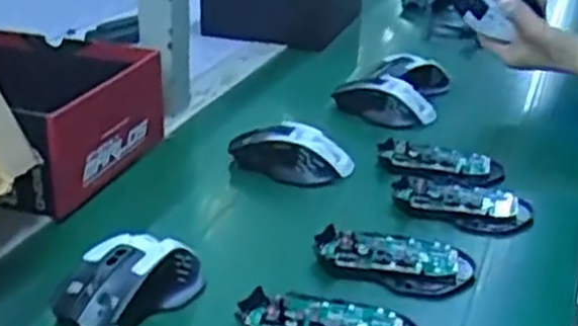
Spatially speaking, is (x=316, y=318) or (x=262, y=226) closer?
(x=316, y=318)

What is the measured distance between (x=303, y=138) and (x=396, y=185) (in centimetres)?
9.4

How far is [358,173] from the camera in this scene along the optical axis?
2.414 feet

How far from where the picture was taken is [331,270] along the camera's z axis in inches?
23.47

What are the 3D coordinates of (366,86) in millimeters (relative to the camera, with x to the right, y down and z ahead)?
(84, -83, 873)

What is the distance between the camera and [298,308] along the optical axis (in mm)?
527

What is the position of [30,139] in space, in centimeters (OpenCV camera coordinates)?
(-19.8, -1.8, 61.9)

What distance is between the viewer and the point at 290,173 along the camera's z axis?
2.372 feet

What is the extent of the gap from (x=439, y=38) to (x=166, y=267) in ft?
2.463

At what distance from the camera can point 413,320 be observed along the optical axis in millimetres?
542

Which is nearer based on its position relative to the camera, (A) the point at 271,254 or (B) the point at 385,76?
(A) the point at 271,254

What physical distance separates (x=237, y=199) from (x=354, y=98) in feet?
0.725

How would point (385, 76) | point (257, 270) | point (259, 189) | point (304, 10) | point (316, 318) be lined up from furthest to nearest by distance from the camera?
point (304, 10)
point (385, 76)
point (259, 189)
point (257, 270)
point (316, 318)

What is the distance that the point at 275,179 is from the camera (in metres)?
0.727

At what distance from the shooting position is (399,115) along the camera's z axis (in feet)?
2.781

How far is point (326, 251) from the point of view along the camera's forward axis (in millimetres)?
605

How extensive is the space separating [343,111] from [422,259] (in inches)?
12.03

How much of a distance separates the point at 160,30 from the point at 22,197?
0.239m

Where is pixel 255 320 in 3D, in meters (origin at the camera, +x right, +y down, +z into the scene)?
(-0.022, 0.101, 0.519)

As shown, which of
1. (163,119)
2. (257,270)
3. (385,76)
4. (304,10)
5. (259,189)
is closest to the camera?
(257,270)

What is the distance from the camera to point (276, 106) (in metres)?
0.906

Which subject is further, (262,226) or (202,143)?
(202,143)

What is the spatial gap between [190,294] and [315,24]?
2.039 feet
